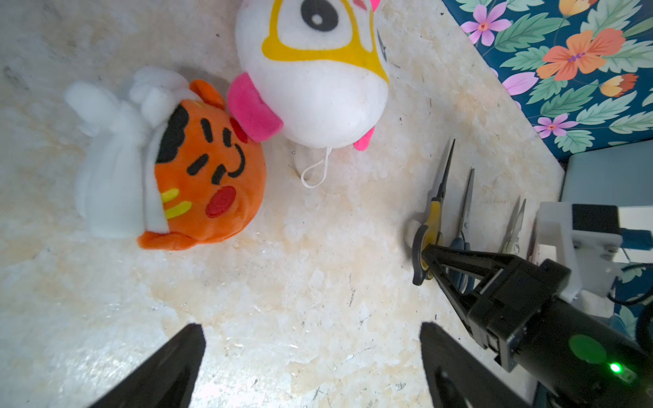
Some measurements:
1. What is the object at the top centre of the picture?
A round white stuffed toy
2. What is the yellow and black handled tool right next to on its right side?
Another metal tool with a pointed tip
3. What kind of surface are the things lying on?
A pale, mottled, stone-look surface
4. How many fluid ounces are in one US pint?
16 fluid ounces
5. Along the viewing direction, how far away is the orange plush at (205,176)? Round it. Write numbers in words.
Twelve centimetres.
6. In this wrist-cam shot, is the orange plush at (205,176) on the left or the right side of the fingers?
Left.
